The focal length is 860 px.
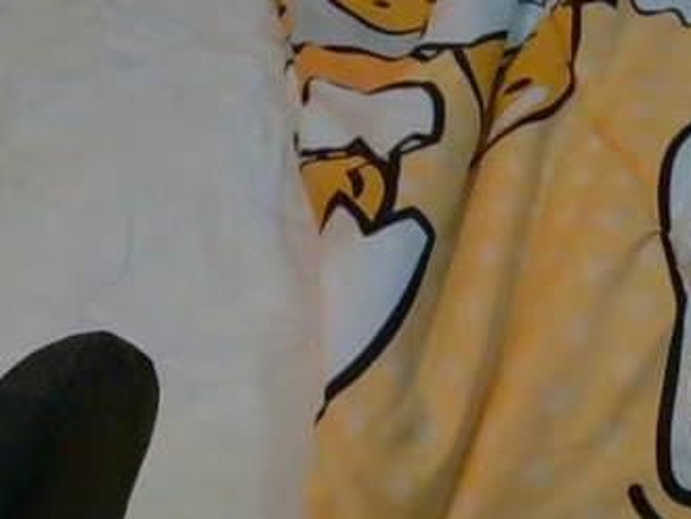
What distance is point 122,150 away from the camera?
0.542 metres

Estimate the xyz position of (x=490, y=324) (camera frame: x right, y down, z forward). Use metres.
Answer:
(0.058, 0.027, 0.339)

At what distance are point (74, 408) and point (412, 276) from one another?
0.878 feet

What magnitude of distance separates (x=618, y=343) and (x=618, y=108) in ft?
0.493

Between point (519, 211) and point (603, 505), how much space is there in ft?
0.442

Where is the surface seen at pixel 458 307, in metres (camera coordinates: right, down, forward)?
(0.046, 0.020, 0.346)

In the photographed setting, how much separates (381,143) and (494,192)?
0.061 metres

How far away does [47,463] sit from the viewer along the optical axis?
7.2cm

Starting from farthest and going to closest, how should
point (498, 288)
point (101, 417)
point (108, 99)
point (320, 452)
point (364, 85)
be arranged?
point (108, 99)
point (364, 85)
point (498, 288)
point (320, 452)
point (101, 417)

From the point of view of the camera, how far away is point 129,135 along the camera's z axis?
55.7 centimetres

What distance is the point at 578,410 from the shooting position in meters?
0.319

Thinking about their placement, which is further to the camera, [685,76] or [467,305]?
[685,76]

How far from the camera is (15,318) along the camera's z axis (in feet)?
1.445

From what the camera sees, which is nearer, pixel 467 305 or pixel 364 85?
pixel 467 305

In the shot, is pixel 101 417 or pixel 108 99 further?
pixel 108 99

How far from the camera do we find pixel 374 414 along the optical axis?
0.312 metres

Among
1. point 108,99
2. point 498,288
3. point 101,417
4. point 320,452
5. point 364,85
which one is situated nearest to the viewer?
point 101,417

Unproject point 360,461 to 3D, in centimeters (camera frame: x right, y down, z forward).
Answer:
(0.6, 7.2, 30.3)

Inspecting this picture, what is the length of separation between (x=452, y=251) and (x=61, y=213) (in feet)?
0.825

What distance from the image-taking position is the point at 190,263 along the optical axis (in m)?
0.445

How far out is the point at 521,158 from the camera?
0.403m

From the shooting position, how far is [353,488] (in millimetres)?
298

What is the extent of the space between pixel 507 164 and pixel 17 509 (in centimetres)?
35.4
